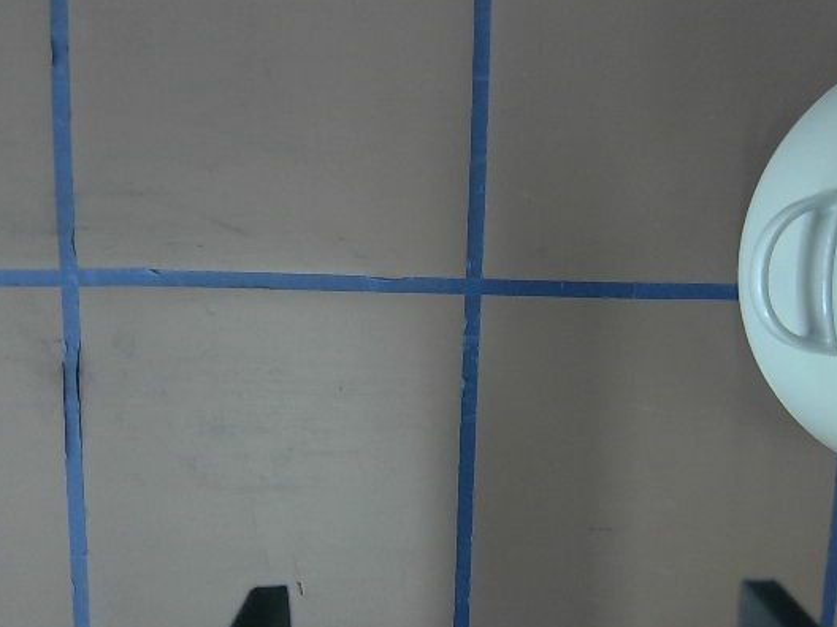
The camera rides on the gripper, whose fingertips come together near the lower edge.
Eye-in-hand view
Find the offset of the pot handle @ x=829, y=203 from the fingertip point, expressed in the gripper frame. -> 15.6 centimeters right, 9.9 centimeters up, 17.5 centimeters forward
